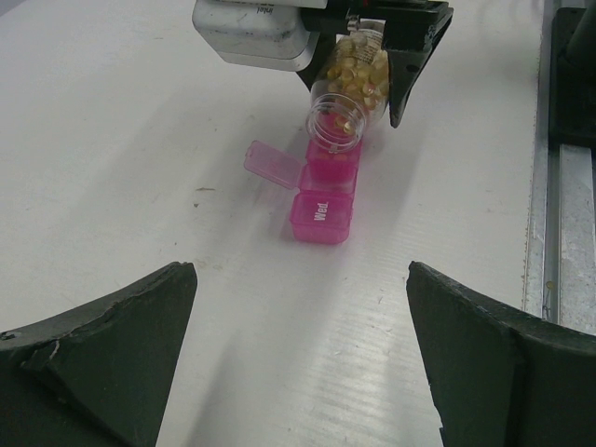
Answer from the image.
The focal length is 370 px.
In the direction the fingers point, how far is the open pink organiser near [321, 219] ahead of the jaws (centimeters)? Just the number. 7.3
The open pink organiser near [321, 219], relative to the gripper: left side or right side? right
